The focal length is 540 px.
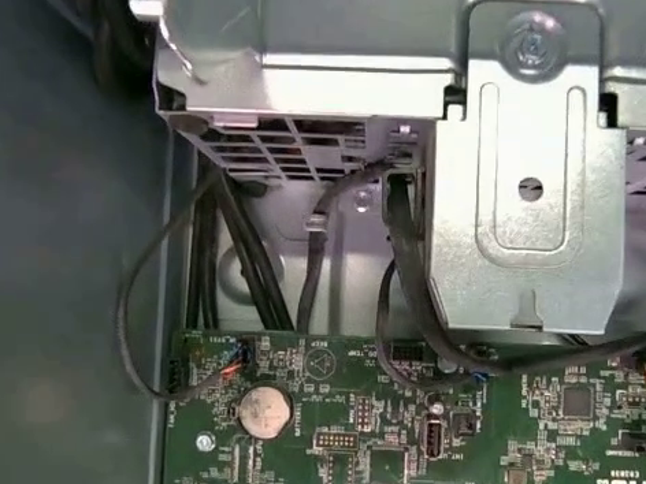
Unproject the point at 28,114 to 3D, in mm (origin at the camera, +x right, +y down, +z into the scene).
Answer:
(-70, -30, 137)

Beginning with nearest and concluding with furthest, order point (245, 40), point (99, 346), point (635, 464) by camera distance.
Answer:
point (245, 40)
point (99, 346)
point (635, 464)

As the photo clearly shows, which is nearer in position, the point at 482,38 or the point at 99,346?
the point at 482,38

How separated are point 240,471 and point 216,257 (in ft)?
0.291

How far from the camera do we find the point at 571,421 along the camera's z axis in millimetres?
202

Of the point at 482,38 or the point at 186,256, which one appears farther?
the point at 186,256

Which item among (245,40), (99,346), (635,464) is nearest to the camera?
(245,40)

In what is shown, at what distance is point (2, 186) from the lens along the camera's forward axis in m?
0.128

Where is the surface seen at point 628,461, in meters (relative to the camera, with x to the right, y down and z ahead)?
(0.120, 0.086, 0.198)

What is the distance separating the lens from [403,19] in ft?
0.457

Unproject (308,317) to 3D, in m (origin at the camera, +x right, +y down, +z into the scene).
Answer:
(-0.006, 0.032, 0.227)

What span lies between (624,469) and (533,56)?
0.164 meters

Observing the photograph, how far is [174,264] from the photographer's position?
8.96 inches

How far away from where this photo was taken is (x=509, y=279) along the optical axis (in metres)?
0.130

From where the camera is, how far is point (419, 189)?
0.152 meters

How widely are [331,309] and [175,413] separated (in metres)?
0.075

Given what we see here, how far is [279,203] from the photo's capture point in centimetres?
24.0

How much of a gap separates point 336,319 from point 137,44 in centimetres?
12.8

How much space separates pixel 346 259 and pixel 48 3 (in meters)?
0.135

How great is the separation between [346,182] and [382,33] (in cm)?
7.7

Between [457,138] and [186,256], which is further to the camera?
[186,256]

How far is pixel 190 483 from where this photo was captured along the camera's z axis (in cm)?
21.3

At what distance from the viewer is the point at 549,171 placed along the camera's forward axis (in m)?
0.132
